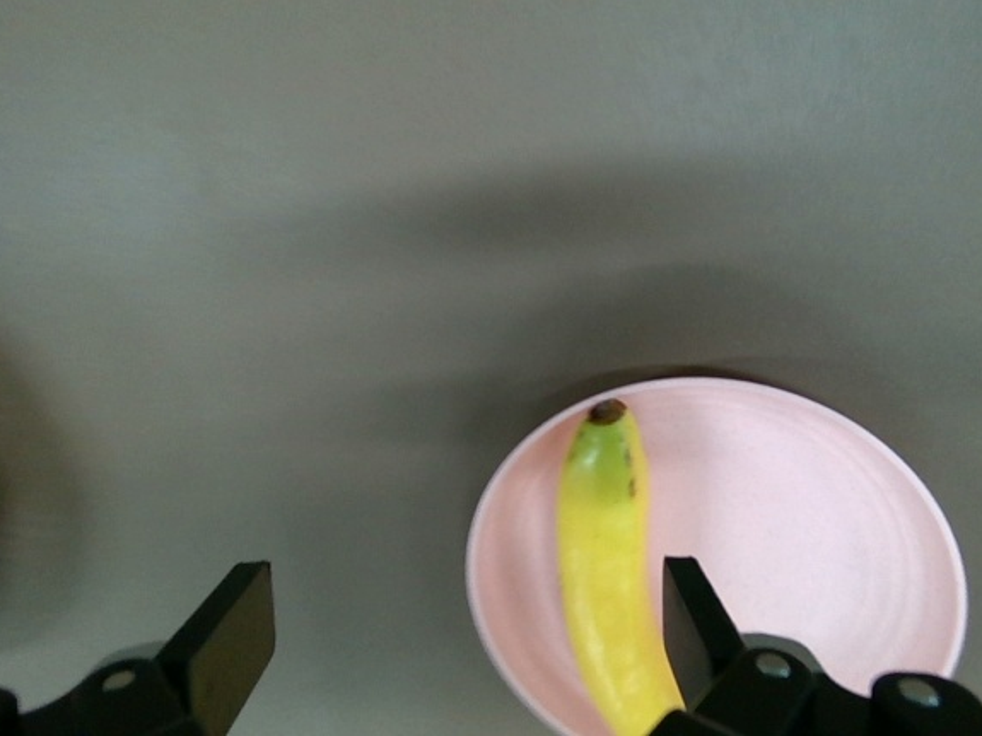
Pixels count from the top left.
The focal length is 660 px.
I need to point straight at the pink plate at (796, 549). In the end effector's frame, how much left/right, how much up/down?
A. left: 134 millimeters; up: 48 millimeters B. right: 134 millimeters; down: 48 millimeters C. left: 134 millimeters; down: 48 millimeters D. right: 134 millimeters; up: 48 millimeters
B
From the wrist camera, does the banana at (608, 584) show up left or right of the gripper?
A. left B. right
B
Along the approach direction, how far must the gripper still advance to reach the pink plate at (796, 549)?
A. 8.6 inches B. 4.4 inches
B
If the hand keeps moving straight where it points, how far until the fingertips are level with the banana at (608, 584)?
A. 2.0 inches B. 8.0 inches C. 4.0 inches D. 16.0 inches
C
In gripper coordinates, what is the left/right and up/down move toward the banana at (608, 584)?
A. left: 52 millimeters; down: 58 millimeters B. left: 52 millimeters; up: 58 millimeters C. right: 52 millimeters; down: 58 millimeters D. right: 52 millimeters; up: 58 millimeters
C
